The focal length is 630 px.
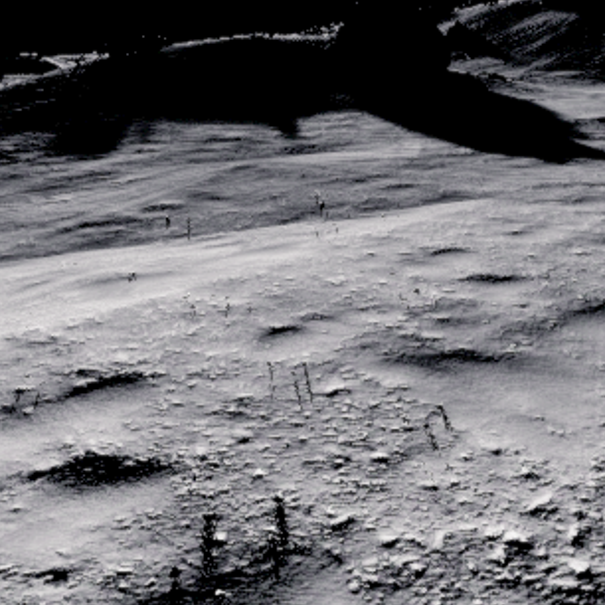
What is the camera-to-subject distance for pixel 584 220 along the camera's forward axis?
8356 mm

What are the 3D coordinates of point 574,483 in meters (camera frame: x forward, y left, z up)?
(2.95, -1.37, -0.91)

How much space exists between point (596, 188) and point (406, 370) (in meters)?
7.80

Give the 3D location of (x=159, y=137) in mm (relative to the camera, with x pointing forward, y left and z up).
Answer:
(20652, 4154, 4865)

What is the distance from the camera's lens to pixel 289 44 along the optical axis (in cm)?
3135

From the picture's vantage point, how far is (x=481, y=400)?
151 inches

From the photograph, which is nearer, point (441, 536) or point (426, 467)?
point (441, 536)

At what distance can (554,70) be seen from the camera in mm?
60528

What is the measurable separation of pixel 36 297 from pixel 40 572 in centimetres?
504

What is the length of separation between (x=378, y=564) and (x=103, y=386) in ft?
7.95

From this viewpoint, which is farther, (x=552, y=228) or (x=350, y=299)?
(x=552, y=228)

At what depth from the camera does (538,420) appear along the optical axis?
3569mm

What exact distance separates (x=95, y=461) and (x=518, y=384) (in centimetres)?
259

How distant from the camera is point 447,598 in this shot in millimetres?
2293

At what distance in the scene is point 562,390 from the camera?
12.8ft

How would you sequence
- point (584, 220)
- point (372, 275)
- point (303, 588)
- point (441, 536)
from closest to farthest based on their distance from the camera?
point (303, 588)
point (441, 536)
point (372, 275)
point (584, 220)

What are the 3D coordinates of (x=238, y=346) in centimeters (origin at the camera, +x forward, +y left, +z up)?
(479, 45, -35)

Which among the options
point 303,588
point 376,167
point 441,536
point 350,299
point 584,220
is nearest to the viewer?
point 303,588

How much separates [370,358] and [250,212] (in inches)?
285

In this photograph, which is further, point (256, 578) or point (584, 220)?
point (584, 220)

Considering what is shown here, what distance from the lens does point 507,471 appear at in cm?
308

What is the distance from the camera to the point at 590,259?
6562 millimetres

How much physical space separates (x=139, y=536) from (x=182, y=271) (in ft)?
14.9
